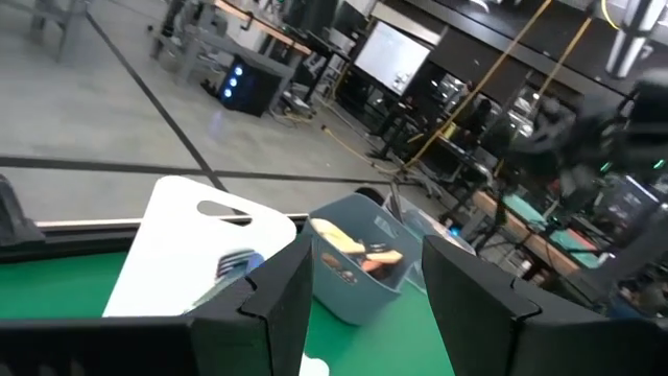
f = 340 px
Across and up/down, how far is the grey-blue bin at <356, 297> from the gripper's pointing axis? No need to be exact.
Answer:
Go 1 centimeter right and 18 centimeters down.
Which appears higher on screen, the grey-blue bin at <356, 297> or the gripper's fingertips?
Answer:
In the photo, the gripper's fingertips appear higher than the grey-blue bin at <356, 297>.
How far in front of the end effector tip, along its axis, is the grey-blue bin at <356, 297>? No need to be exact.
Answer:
About 21 centimeters, forward only.
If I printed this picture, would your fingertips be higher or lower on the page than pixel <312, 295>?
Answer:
In the picture, the fingertips appear higher than pixel <312, 295>.
